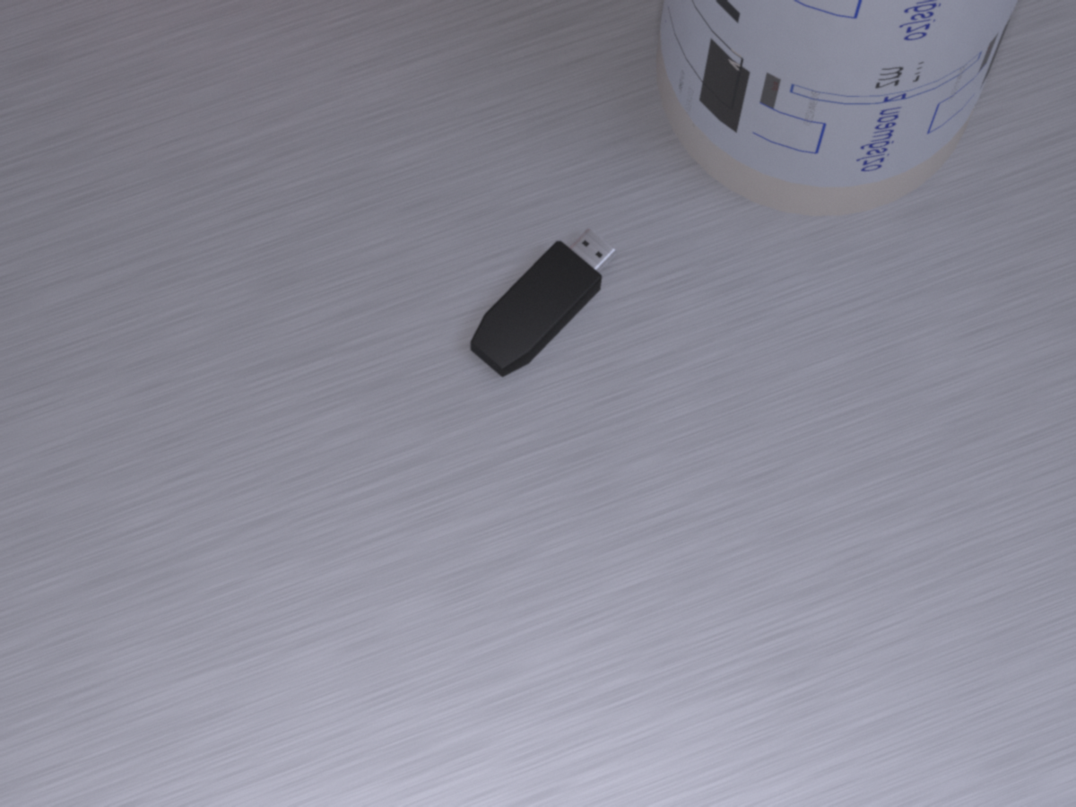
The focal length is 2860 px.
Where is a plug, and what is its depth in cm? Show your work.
Position in the image: (542, 303)
Edge pixels: (484, 361), (603, 239)
Size in the image = √((603 - 484)² + (361 - 239)²) = 170 px
True size ≈ 3.7 cm
Depth = focal length · true size / size in the image = 2860 · 3.7 / 170 = 62.2 cm
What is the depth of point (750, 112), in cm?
56.4
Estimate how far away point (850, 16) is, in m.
0.515
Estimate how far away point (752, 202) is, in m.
0.599
